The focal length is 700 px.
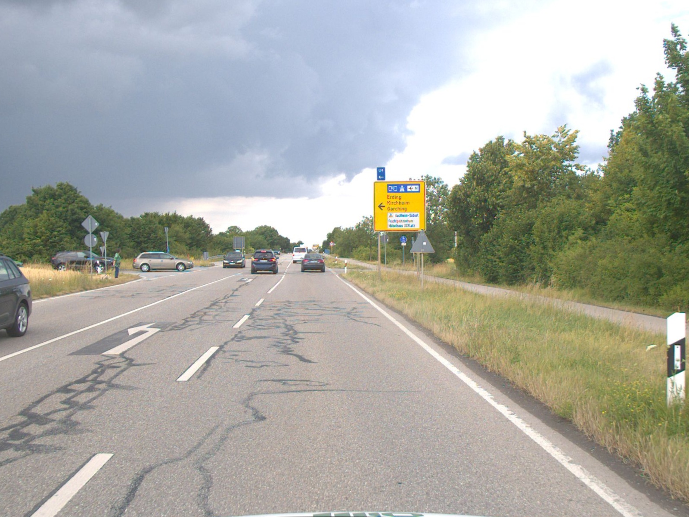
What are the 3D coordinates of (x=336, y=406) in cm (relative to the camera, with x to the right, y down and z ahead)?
(-8, 141, 697)

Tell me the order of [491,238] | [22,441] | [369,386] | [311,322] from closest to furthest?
1. [22,441]
2. [369,386]
3. [311,322]
4. [491,238]

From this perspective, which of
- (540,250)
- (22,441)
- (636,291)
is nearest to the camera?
(22,441)

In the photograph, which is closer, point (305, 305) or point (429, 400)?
point (429, 400)

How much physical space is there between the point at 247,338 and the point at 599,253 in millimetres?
16482

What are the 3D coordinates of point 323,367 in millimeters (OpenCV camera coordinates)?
(-282, 1376, 9199)

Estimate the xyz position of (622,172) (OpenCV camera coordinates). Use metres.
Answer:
(12.37, -3.65, 31.19)

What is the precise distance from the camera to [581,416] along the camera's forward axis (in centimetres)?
630

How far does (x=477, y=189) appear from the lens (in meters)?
41.6

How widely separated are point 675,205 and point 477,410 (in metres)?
16.8

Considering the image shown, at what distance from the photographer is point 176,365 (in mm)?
9244

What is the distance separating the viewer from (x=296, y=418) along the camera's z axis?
6587 millimetres

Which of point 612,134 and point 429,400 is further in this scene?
point 612,134

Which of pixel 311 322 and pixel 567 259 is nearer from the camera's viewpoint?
pixel 311 322

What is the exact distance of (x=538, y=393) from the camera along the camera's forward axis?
745 cm

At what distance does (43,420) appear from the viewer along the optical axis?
615 centimetres

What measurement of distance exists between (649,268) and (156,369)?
640 inches

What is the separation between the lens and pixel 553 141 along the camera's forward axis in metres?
35.0

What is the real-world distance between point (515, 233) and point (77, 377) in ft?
91.6

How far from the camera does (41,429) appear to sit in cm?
595

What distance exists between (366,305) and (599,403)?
13649mm

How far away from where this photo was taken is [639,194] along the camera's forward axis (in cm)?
2243

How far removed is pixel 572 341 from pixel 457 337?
1816 millimetres
